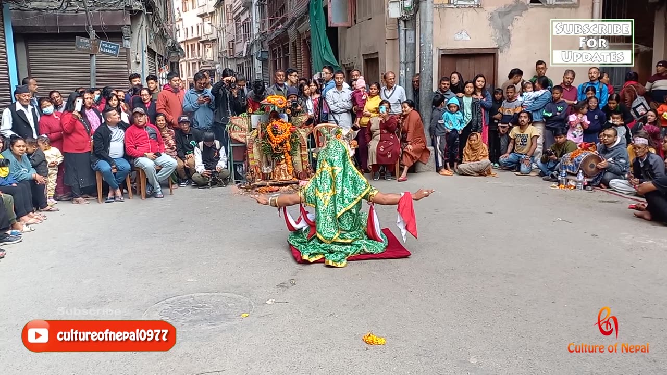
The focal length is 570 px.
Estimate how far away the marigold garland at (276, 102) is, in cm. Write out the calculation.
Endpoints: (267, 96), (286, 106)
Actual span ≈ 32.5 cm
Apparent span = √((286 - 267)² + (106 - 96)²) = 21 px
Distance = focal length × actual span / apparent span = 570 × 32.5 / 21 = 882.1 cm
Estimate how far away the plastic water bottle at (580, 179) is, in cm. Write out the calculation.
Endpoints: (580, 170), (579, 190)
Actual span ≈ 29.7 cm
Apparent span = √((580 - 579)² + (190 - 170)²) = 20 px
Distance = focal length × actual span / apparent span = 570 × 29.7 / 20 = 846.5 cm
